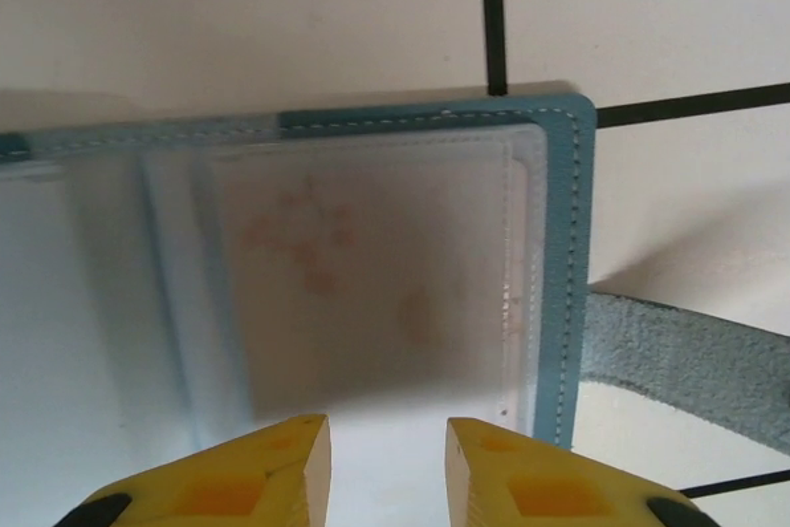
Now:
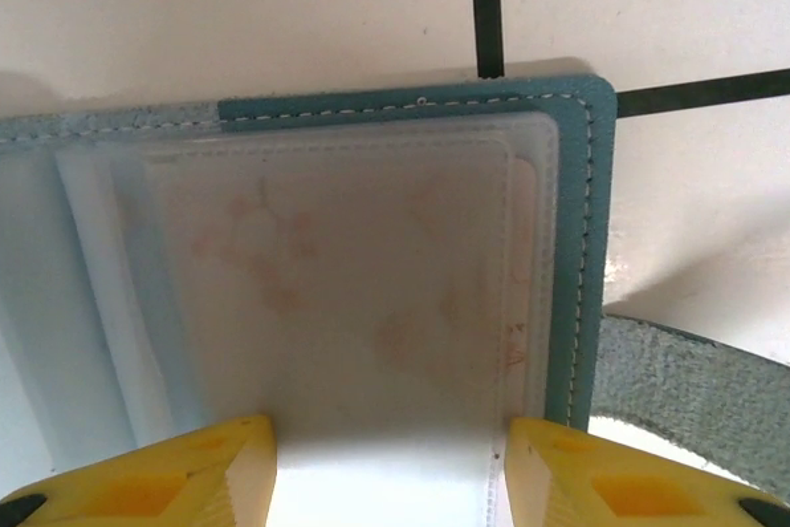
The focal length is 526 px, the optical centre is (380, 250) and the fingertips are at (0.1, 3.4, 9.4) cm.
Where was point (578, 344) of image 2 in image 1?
[569, 315]
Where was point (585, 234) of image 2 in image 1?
[573, 222]
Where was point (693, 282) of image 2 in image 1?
[660, 263]
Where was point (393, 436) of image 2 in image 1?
[420, 396]
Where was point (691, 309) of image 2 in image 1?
[659, 284]
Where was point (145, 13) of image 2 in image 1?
[221, 43]
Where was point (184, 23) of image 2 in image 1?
[253, 50]
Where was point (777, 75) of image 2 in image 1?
[715, 96]
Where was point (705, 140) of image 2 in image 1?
[663, 147]
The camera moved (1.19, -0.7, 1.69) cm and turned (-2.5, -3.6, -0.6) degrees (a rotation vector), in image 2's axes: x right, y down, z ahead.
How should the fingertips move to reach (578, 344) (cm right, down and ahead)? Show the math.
Same point in image 1: (569, 315)
Lens distortion: small
With the camera's turn undone = (569, 315) rotated by (2.5, 3.6, 0.6) degrees = (606, 295)
Shift in y = 295 − 344 = -49 px
Pixels from centre = 295 − 250 = 45 px
Depth = (focal length × move down − pixels from centre × move ahead) / shift = (526 × (-0.7) − 45 × 1.69) / (-49) = (-368.2 − 76.05) / (-49) = -444.25 / (-49) = 9.1 cm
Right of the camera = (x − centre x) × depth / focal length = (578 − 380) × 9.1 / 526 = 3.4 cm
Down from the camera = (y − centre y) × depth / focal length = (344 − 250) × 9.1 / 526 = 1.6 cm
From the fingertips = (right, down, depth) − fingertips = (3.4, 1.6, 9.1) − (0.1, 3.4, 9.4) = (3.3, -1.8, -0.3) cm
Between the fingers? maybe
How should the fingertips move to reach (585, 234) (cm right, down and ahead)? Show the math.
Same point in image 1: (573, 222)
Lens distortion: small
With the camera's turn undone = (573, 222) rotated by (2.5, 3.6, 0.6) degrees = (613, 200)
Shift in y = 200 − 234 = -34 px
Pixels from centre = 200 − 250 = -50 px
Depth = (focal length × move down − pixels from centre × move ahead) / shift = (526 × (-0.7) − (-50) × 1.69) / (-34) = (-368.2 − (-84.5)) / (-34) = -283.7 / (-34) = 8.3 cm
Right of the camera = (x − centre x) × depth / focal length = (585 − 380) × 8.3 / 526 = 3.2 cm
Down from the camera = (y − centre y) × depth / focal length = (234 − 250) × 8.3 / 526 = -0.3 cm
From the fingertips = (right, down, depth) − fingertips = (3.2, -0.3, 8.3) − (0.1, 3.4, 9.4) = (3.1, -3.7, -1.1) cm
Between the fingers? no
